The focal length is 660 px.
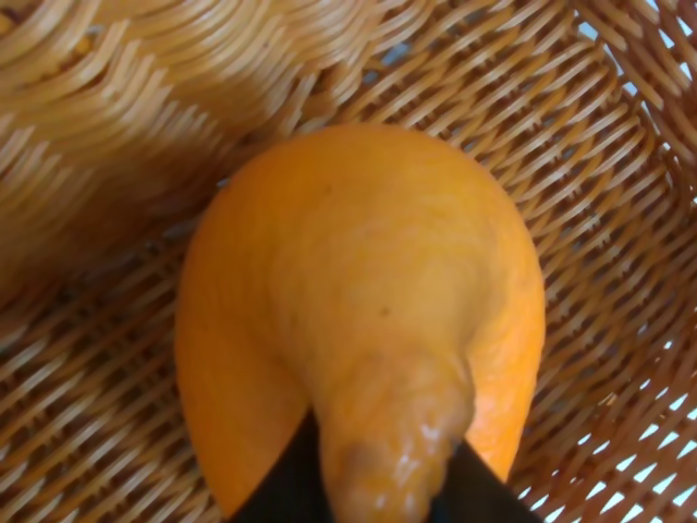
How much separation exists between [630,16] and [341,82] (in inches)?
3.06

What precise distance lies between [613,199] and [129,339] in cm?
13.1

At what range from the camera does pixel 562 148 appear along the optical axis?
0.583 ft

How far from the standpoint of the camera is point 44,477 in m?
0.15

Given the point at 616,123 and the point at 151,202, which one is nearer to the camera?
the point at 151,202

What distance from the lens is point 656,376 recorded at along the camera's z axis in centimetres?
18.4

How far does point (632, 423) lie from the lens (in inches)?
6.99

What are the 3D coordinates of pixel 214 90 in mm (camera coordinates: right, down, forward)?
(-25, -31, 123)

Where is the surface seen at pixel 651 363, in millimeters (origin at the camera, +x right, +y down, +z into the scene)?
(85, 29, 187)

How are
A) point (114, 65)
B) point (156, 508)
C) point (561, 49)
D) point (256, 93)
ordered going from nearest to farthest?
point (114, 65) → point (256, 93) → point (156, 508) → point (561, 49)

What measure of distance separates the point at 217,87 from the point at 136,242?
44 mm

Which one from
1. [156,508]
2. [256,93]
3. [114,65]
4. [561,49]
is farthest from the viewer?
[561,49]

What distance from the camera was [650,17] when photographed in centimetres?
16.8

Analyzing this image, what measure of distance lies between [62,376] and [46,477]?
23 mm

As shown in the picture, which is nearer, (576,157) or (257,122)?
(257,122)

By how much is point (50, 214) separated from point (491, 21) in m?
0.12

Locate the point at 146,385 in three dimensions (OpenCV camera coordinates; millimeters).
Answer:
(-46, 29, 154)

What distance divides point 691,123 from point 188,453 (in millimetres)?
154

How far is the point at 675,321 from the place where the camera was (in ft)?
0.62

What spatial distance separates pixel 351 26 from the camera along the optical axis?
142 millimetres

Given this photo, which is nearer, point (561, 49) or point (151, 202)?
point (151, 202)

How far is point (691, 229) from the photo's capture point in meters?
0.19

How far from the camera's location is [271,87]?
13.7 centimetres
